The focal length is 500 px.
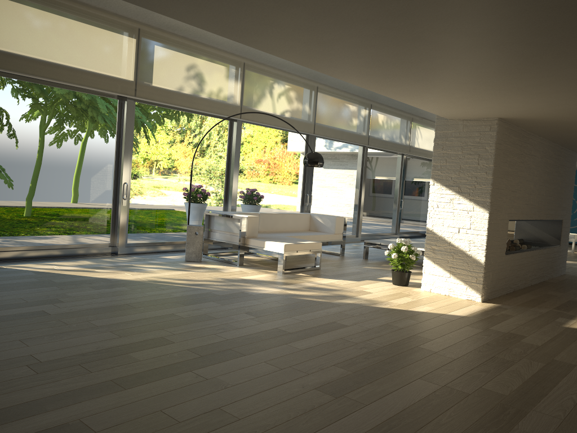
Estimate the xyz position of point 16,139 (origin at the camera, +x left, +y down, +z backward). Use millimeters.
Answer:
(3098, -803, -5693)

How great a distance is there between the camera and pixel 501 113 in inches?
196

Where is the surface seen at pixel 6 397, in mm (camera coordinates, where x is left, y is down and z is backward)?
(1307, 869, -2315)

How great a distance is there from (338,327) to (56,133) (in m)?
4.24

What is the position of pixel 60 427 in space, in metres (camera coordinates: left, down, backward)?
(0.95, 0.91, -2.09)

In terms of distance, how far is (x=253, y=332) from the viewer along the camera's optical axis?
11.9ft

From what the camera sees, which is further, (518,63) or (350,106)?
(350,106)

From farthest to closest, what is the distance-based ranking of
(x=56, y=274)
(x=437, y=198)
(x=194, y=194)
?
(x=194, y=194) > (x=437, y=198) > (x=56, y=274)

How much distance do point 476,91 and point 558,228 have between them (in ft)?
15.4

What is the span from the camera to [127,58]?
6.37 metres

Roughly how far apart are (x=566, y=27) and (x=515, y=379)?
2020mm

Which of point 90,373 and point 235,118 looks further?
point 235,118

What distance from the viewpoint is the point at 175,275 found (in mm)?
5529

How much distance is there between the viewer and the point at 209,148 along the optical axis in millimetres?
7700

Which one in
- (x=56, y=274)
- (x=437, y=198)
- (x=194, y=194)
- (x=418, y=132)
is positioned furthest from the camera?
(x=418, y=132)

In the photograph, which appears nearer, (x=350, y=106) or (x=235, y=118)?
(x=235, y=118)

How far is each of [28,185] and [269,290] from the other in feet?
10.3

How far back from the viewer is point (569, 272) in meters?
8.31

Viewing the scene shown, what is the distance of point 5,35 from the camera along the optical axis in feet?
17.4

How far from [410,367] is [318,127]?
6781mm

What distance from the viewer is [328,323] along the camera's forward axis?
4010 millimetres

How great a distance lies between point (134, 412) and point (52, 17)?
499 centimetres

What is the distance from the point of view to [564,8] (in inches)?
87.8
